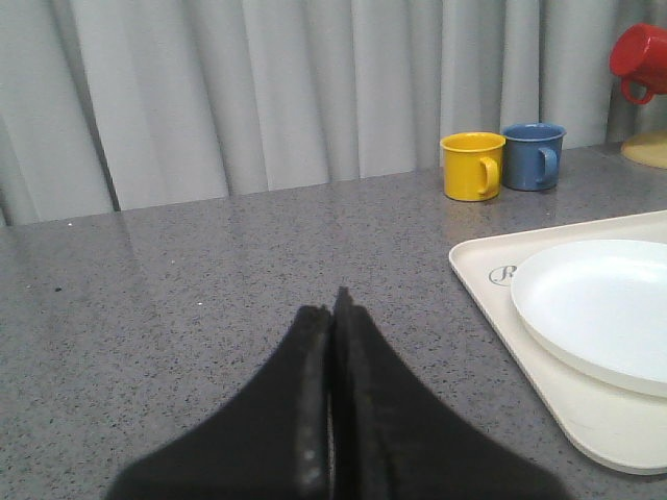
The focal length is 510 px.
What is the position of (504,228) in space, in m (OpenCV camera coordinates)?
(0.186, 0.002, 0.558)

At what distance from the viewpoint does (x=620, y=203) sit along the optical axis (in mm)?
587

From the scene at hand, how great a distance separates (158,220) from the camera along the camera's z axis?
0.677 m

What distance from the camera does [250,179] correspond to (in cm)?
74.2

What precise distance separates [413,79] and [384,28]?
0.082 metres

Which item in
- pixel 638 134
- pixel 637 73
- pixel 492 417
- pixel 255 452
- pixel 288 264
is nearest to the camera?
pixel 255 452

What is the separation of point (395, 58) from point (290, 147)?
0.187 m

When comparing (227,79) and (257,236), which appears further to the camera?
(227,79)

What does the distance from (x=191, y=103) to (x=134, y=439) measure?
45.5 centimetres

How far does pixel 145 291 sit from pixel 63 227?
258 millimetres

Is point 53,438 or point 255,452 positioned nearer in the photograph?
point 255,452

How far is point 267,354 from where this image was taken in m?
0.399

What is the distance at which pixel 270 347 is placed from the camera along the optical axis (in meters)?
0.407

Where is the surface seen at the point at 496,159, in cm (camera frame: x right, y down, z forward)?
(19.2, -8.0, 60.9)

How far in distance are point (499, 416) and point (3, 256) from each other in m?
0.586

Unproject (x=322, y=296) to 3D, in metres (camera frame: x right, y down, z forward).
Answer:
(-0.011, 0.064, 0.468)

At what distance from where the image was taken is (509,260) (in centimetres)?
48.9

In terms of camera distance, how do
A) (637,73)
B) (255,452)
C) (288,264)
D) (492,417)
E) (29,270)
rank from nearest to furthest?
(255,452)
(492,417)
(288,264)
(29,270)
(637,73)

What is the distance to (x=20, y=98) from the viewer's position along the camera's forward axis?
0.643 m

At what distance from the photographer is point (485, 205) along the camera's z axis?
0.618 m

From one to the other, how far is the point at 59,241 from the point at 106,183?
106mm

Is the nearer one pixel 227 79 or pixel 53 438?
pixel 53 438

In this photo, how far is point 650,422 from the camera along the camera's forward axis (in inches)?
11.92
